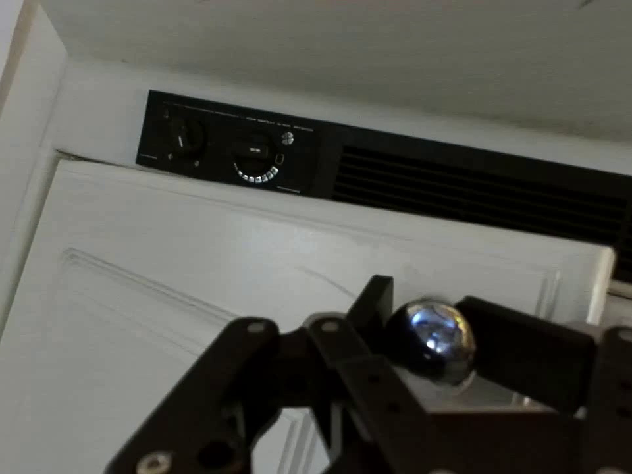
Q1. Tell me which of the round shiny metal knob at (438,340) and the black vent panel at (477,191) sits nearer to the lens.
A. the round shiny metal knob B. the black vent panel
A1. A.

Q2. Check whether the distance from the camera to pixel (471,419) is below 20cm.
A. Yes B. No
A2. A.

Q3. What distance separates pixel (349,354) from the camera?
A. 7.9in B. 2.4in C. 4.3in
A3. C.

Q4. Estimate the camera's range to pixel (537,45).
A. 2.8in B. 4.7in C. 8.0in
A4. C.

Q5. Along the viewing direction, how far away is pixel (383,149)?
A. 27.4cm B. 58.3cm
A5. A.

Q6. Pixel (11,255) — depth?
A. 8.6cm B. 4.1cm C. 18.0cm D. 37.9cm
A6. D.

